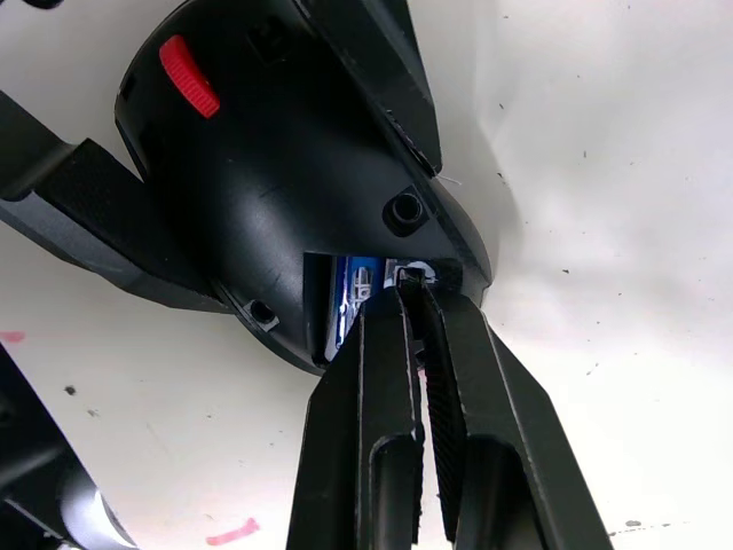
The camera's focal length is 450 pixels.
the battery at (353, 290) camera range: 109 mm.
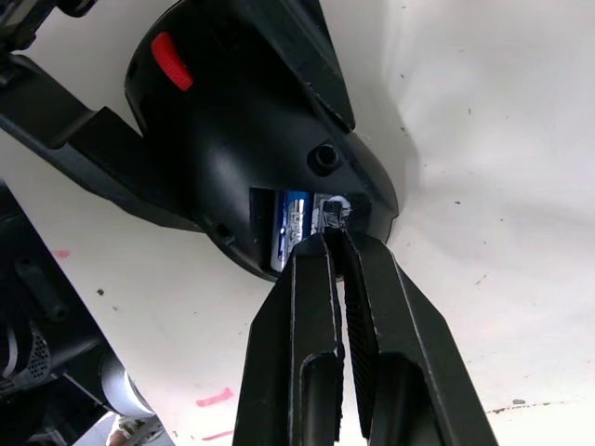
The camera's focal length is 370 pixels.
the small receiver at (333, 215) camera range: 113 mm.
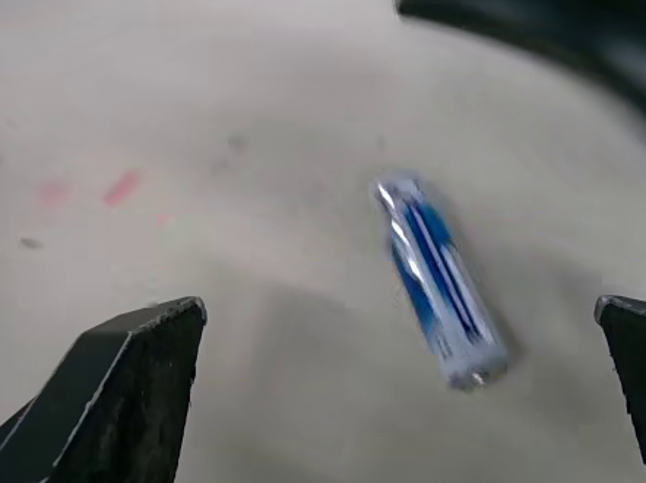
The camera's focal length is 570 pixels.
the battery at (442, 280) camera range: 124 mm.
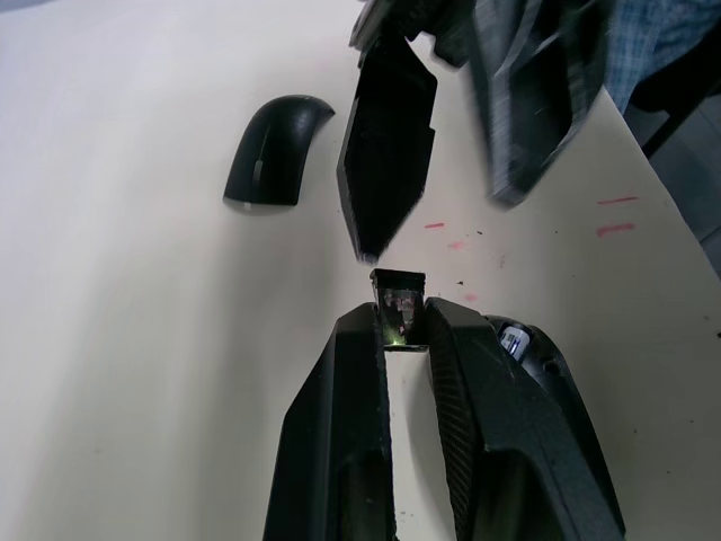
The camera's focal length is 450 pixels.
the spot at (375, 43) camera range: 144 mm.
